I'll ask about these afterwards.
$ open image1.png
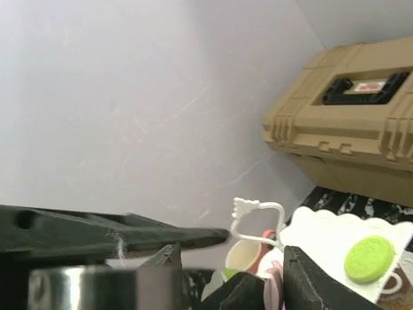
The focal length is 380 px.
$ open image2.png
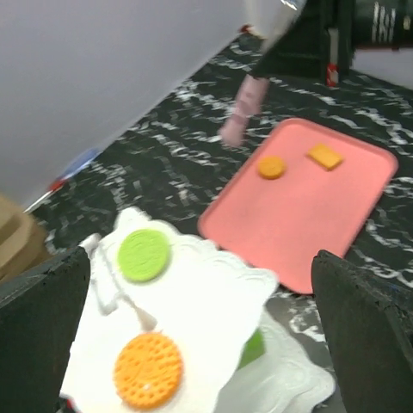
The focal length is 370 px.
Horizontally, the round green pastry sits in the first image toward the right.
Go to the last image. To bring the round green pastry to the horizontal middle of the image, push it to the right.
